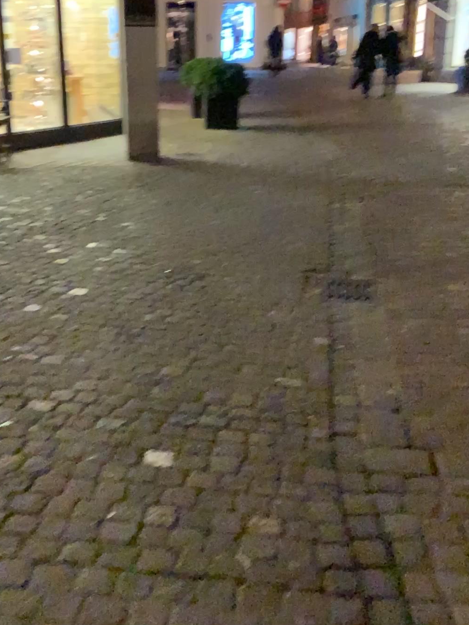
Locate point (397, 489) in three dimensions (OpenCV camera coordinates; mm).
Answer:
(504, 545, 2382)

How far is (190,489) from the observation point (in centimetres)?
234

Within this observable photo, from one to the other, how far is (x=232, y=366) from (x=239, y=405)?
339 millimetres

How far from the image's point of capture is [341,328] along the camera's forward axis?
3.63 meters

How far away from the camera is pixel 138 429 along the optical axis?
8.69 feet

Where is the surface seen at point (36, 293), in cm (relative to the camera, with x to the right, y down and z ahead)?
(-103, -10, 388)

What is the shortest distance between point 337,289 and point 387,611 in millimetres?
2423

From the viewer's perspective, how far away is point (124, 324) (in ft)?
11.6

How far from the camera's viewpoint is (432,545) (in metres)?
2.13

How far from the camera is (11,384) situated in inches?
114

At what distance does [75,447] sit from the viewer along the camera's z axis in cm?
251

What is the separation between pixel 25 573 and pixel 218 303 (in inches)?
83.5

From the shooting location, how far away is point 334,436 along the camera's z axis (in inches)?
105

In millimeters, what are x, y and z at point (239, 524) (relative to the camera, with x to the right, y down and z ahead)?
(14, 601, 2185)

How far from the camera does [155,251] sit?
4698mm
